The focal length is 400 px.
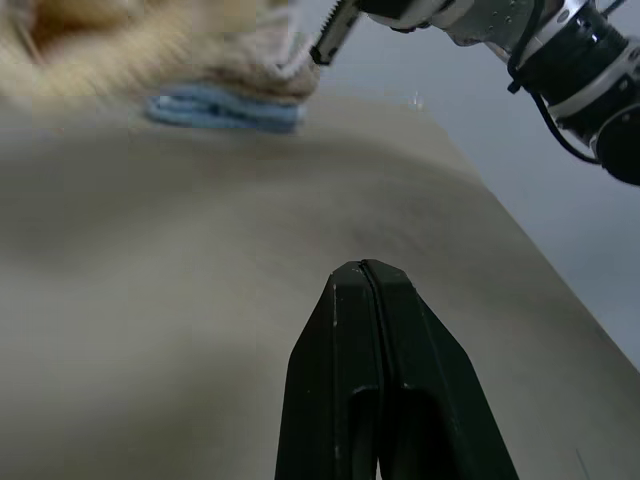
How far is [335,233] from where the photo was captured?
0.28 metres

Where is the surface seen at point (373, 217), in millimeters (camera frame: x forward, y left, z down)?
(308, -42, -20)

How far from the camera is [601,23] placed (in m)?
0.26

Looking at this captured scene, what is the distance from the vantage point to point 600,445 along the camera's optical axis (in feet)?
0.56

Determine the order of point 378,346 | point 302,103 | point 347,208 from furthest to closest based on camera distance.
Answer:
point 302,103 > point 347,208 > point 378,346

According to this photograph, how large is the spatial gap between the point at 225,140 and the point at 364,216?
17.2 cm

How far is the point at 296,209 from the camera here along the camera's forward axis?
0.29m

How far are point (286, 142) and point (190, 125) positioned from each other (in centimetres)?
9.8

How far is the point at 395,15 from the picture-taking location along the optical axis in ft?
0.63

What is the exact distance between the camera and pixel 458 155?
0.48 metres

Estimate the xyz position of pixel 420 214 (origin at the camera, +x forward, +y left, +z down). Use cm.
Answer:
(32.7, -8.4, -2.4)

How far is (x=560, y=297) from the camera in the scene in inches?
10.44

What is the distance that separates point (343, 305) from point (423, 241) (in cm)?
23.1

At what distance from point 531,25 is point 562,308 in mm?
186

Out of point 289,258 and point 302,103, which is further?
point 302,103

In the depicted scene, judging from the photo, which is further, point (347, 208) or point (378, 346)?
point (347, 208)

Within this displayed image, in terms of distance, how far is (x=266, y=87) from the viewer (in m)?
0.39

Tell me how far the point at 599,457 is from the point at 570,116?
0.743 feet

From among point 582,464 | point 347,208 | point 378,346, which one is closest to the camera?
point 378,346

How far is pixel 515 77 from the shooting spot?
0.930 ft

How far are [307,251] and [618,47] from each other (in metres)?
0.24

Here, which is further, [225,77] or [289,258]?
[225,77]

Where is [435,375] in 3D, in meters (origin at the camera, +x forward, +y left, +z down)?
(0.060, -0.018, 0.020)
